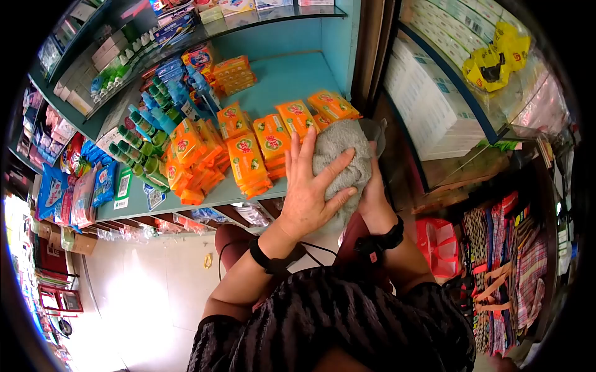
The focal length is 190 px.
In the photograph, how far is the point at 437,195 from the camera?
65.3 cm

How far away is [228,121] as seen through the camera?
0.44 m

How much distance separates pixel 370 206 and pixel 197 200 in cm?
40.6

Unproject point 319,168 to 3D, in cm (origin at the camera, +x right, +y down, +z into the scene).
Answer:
(3.3, -3.2, 26.9)

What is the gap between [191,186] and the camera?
425 millimetres

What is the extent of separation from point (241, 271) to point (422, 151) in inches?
19.77

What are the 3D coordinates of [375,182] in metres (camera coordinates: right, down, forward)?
(0.125, -0.014, 0.283)

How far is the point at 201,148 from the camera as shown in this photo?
0.36m

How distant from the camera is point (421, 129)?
0.39 meters

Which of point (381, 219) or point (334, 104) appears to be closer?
point (381, 219)

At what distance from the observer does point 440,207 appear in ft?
2.67

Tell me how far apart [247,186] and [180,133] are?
8.09 inches

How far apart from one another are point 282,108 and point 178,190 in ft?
1.04

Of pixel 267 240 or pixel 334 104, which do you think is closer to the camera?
pixel 267 240

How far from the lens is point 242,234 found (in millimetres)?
630

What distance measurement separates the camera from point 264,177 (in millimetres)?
396

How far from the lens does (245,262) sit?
30.2cm

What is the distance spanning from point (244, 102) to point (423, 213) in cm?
112.0

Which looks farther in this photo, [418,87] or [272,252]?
[418,87]

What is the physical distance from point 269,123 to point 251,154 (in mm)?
89

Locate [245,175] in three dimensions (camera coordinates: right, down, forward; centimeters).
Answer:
(-10.2, -3.2, 37.9)
